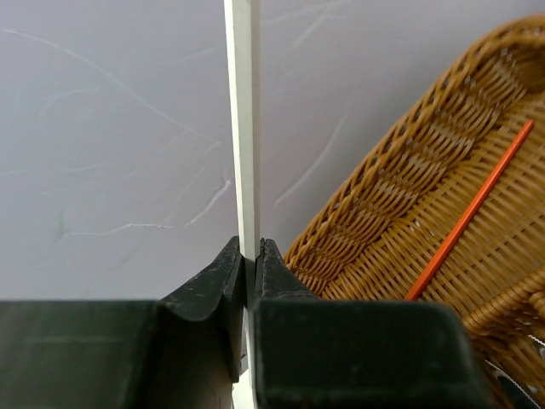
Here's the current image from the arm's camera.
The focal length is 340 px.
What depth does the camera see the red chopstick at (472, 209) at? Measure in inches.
Its depth is about 8.7 in.
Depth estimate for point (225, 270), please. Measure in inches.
The camera is 4.0 in from point (225, 270).
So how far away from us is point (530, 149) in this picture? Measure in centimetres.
It's roughly 20.5 cm from the lens.
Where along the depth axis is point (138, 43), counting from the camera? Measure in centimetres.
I'd estimate 19.6 cm.
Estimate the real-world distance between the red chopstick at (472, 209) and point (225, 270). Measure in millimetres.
approx 193 mm
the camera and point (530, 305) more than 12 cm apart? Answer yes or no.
yes
